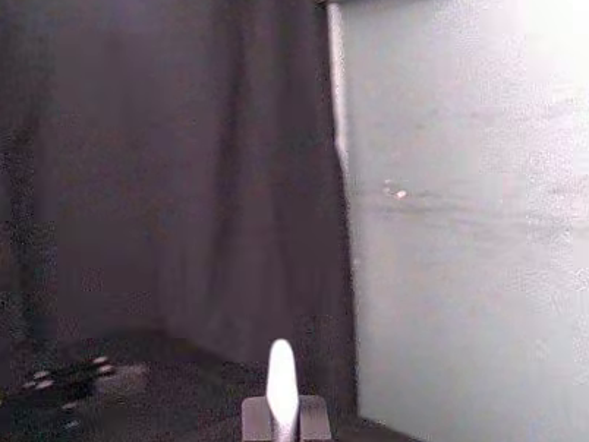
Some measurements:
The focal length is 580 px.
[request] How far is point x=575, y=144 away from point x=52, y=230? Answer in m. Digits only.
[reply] 0.674
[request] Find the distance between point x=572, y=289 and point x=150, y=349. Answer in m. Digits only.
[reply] 0.547
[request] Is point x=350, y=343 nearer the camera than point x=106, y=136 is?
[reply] No
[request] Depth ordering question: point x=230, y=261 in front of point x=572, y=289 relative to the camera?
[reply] No
